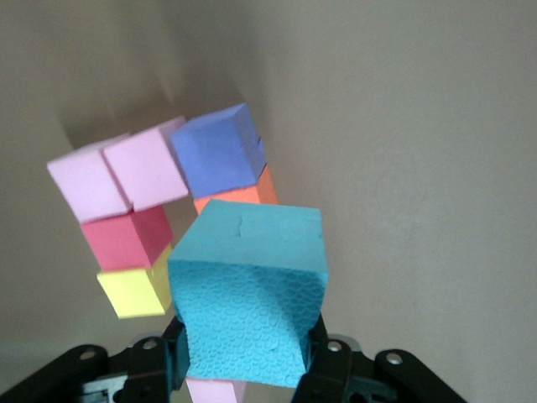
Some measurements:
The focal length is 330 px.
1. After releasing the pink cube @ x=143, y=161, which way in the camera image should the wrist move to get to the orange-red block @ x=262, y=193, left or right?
right
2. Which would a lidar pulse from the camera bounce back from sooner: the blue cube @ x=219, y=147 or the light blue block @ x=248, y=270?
the light blue block
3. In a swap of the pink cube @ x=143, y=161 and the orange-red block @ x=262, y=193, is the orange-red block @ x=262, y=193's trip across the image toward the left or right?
left
